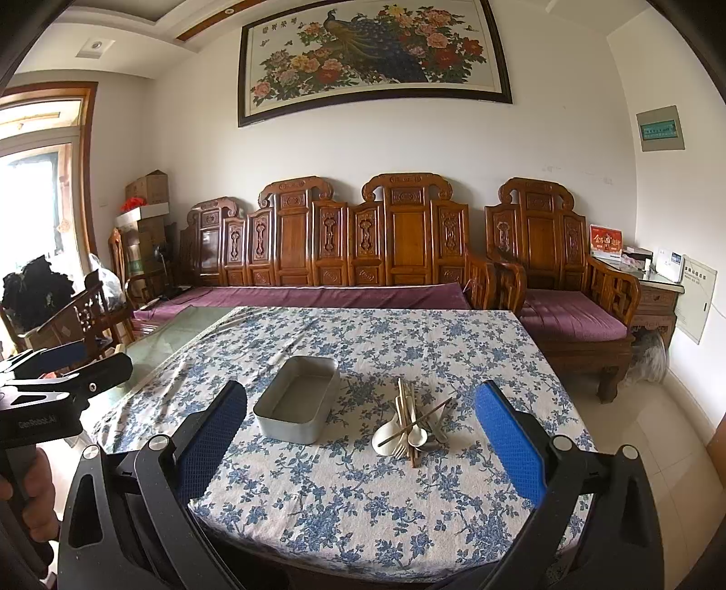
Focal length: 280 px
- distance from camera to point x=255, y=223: 172.3 centimetres
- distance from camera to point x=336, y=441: 44.6 centimetres
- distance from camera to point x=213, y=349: 76.4 centimetres
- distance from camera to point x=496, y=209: 140.2 centimetres
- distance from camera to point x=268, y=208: 168.2 centimetres
